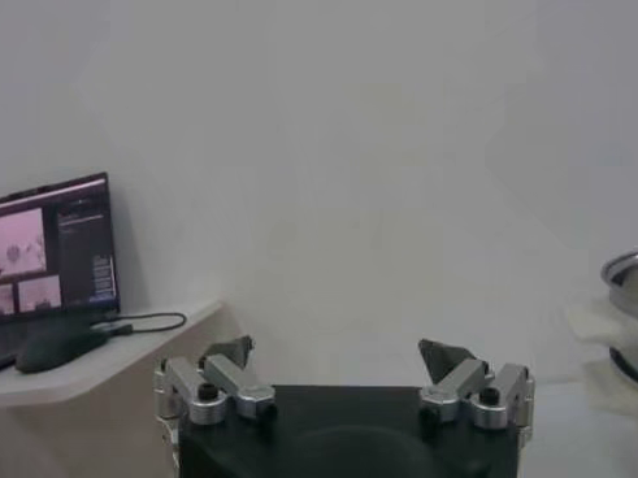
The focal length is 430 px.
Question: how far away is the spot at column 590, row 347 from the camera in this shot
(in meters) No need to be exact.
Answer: 0.63

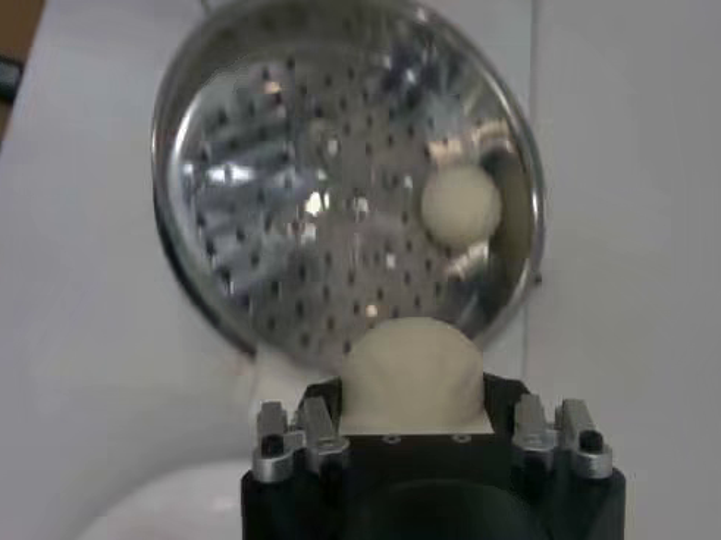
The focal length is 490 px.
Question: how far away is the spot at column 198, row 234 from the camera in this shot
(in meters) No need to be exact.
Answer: 0.37

